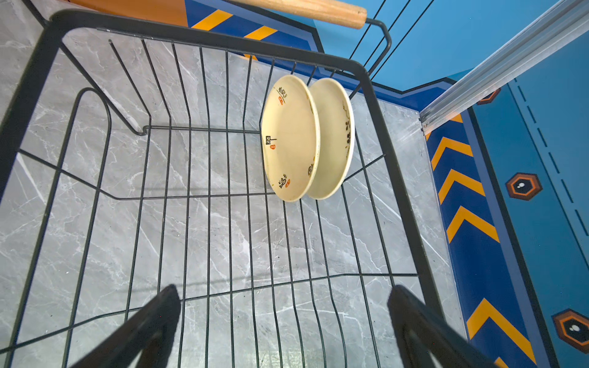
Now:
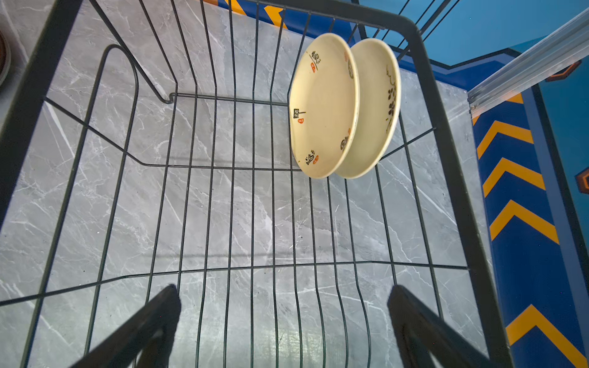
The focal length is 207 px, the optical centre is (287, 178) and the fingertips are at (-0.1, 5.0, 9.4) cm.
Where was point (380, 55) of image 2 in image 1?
[336, 92]
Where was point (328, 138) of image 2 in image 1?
[297, 164]
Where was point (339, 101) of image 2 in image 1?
[304, 131]
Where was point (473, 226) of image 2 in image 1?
[418, 238]
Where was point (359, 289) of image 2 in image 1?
[333, 302]
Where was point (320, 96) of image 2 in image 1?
[287, 126]
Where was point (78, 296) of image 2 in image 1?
[45, 344]
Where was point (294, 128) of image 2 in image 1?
[267, 153]
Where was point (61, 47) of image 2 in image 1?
[36, 98]
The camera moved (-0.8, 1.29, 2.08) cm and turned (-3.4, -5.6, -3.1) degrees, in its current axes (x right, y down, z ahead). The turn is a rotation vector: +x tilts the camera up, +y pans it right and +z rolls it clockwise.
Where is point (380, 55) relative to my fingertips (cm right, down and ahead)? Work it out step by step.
Match in image 1: (336, 92)
Lens distortion: small
With the camera's turn undone = (336, 92) rotated by (3.4, 5.6, 3.1) degrees = (365, 78)
Shift in y = 78 - 55 = 23 px
Pixels from centre = 78 - 178 = -100 px
Depth = (focal length × move down - pixels from centre × move ahead) / shift = (207 × 1.29 - (-100) × 2.08) / 23 = (267.03 - (-208)) / 23 = 475.03 / 23 = 20.7 cm
Right of the camera ≈ 9.4 cm
Down from the camera ≈ -11.6 cm
Offset = (right, down, depth) - fingertips = (9.4, -11.6, 20.7) - (-0.1, 5.0, 9.4) = (9.5, -16.6, 11.3) cm
Between the fingers? no
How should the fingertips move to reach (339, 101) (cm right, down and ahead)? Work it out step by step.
Match in image 1: (304, 131)
Lens distortion: small, but non-square pixels can throw off triangulation
Depth by eye ≈ 24.1 cm
Right of the camera ≈ 6.1 cm
Down from the camera ≈ -8.4 cm
Offset = (right, down, depth) - fingertips = (6.1, -8.4, 24.1) - (-0.1, 5.0, 9.4) = (6.2, -13.4, 14.7) cm
Between the fingers? no
